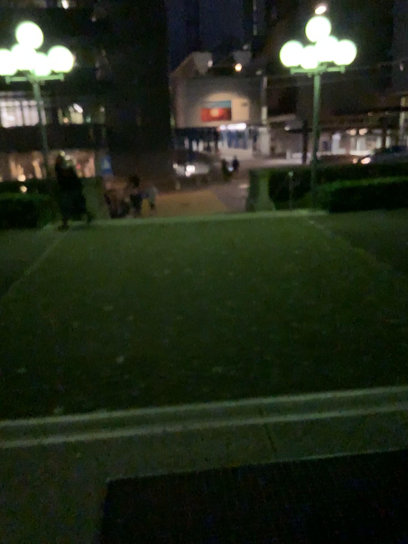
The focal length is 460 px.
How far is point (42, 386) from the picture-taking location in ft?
12.1

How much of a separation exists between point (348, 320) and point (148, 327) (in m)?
2.05

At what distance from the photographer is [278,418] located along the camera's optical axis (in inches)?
99.0

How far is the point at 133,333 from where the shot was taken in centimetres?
465

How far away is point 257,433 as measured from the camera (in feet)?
7.79

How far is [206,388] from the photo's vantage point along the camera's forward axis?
11.7ft

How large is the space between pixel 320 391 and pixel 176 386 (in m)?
1.10

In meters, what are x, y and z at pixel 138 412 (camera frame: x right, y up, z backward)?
(-0.38, -0.85, -2.66)

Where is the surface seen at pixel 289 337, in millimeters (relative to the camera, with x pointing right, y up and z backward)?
(821, -687, -4406)

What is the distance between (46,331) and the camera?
4.72 meters

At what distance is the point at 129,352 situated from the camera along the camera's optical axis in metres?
4.25

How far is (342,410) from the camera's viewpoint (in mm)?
2572

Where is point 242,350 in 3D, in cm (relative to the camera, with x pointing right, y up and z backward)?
(36, -77, -420)

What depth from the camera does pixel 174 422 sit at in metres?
2.50
